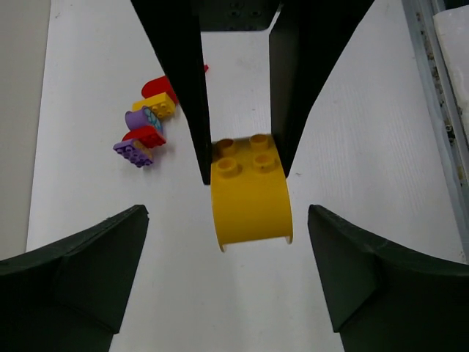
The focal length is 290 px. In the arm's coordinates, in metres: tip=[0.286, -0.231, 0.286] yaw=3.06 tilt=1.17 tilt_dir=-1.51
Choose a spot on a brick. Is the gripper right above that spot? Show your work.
Brick: at (250, 192)
Where the gripper would land: (294, 237)
Offset right in the picture ~ 0.022 m (measured in the arm's xy plane; from this camera angle, the point appears left of the landing spot)
Offset up in the picture ~ 0.003 m
Picture right, in the arm's axes = (cos(yaw), sin(yaw)) = (cos(3.06), sin(3.06)) = (-0.997, 0.082)
Picture up, in the arm's axes = (-sin(yaw), cos(yaw)) = (-0.082, -0.997)
Move = offset right * picture right + offset up * picture up = 0.022 * (-0.997, 0.082) + 0.003 * (-0.082, -0.997) = (-0.022, -0.001) m
Goal = tip + move = (0.286, -0.231) + (-0.022, -0.001) = (0.264, -0.232) m
Length of the move = sqrt((-0.022)**2 + (-0.001)**2) = 0.022 m
Lined up (within 0.02 m)? 0.022 >= 0.02, so no
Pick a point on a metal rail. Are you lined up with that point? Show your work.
Metal rail: at (440, 110)
Where the gripper would land: (294, 237)
Offset right in the picture ~ 0.202 m
Offset up in the picture ~ 0.160 m
Picture right, in the arm's axes = (cos(yaw), sin(yaw)) = (cos(3.06), sin(3.06)) = (-0.997, 0.082)
Picture up, in the arm's axes = (-sin(yaw), cos(yaw)) = (-0.082, -0.997)
Move = offset right * picture right + offset up * picture up = 0.202 * (-0.997, 0.082) + 0.160 * (-0.082, -0.997) = (-0.215, -0.143) m
Goal = tip + move = (0.286, -0.231) + (-0.215, -0.143) = (0.071, -0.374) m
Length of the move = sqrt((-0.215)**2 + (-0.143)**2) = 0.258 m
Lined up (within 0.02 m)? 0.258 >= 0.02, so no
